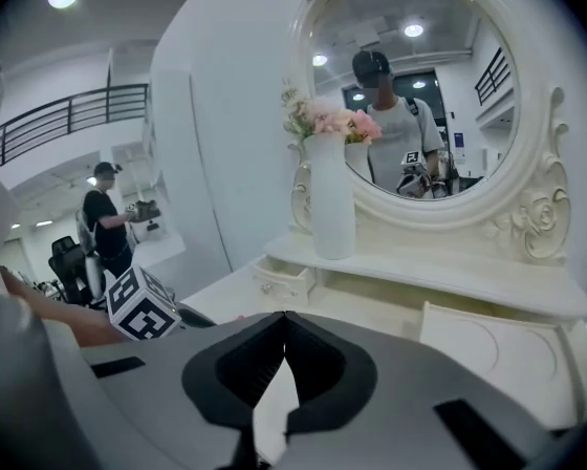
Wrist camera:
Q: Can you tell how far the surface at <369, 306> is from the camera? Tell me briefly.
A: Depth: 289 mm.
Q: From where the camera is, is the surface at <307, 106> the more distant one compared to the surface at <249, 101>?
A: no
Q: Please determine whether the surface at <174, 323> is closer to the camera than the surface at <297, 328>.
A: no
Q: Please report the distance between the lens and the surface at <407, 256>. Tell me briefly.
A: 277 mm or so.
Q: Work out how far the surface at <345, 116> is from the camera's viewpoint. Tell me briefly.
A: I'd estimate 232 mm.
